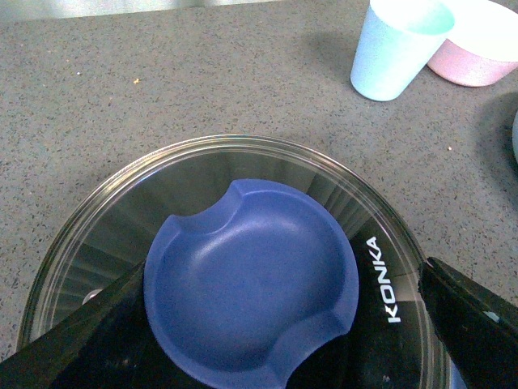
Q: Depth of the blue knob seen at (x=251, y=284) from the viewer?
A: Around 3.8 in
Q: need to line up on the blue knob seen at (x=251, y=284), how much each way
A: Left by 0.4 in, down by 0.0 in
